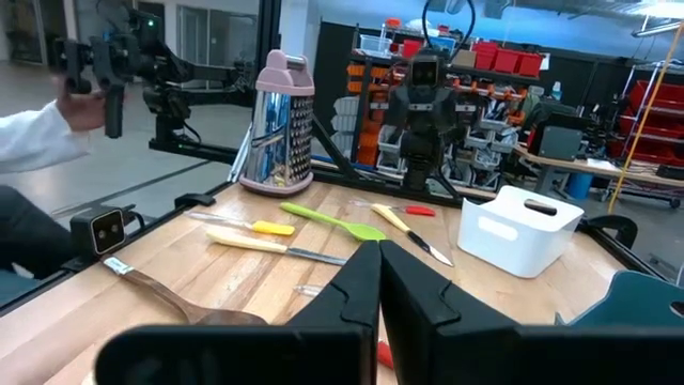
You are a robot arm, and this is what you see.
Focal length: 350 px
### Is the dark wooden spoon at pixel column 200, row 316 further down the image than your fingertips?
yes

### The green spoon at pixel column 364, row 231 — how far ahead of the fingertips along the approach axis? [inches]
15.4

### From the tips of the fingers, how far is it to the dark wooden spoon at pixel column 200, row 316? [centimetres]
28.1

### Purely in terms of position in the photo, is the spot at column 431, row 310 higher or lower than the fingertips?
lower

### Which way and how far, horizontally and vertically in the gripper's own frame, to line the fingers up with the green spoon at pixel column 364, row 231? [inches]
0.9 right, then 7.5 down

